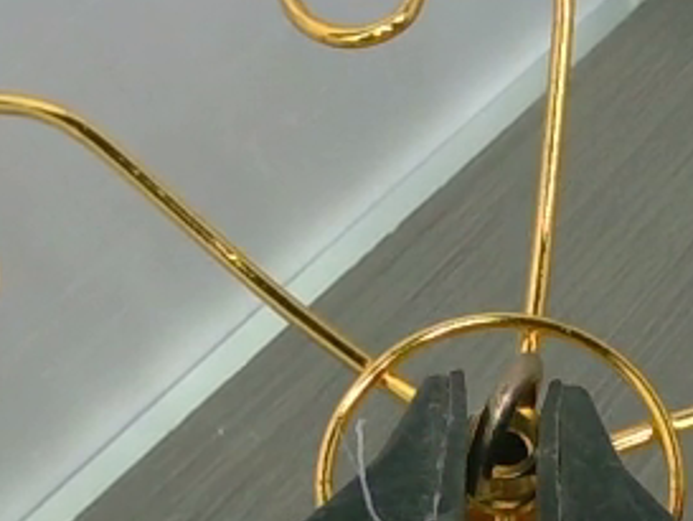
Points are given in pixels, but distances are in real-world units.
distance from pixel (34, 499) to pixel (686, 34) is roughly 47.9 centimeters
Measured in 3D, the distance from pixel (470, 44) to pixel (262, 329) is 20.7 centimeters.
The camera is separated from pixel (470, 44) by 59.3 centimeters.
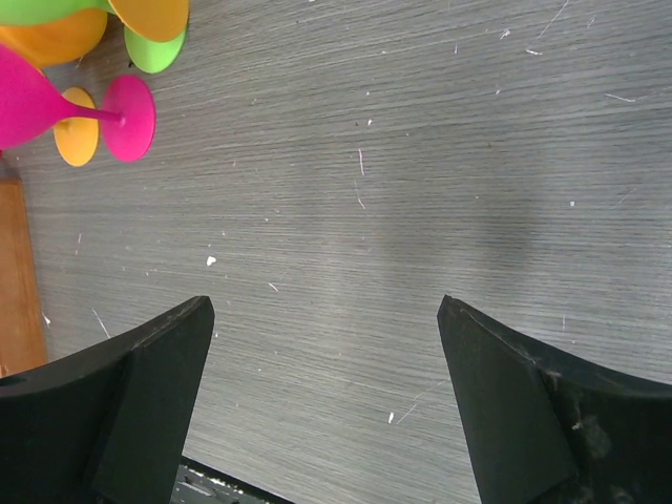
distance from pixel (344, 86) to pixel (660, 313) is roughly 21.4 centimeters
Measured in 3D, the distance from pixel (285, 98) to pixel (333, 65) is 4.1 centimeters.
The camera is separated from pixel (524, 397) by 8.4 centimeters.
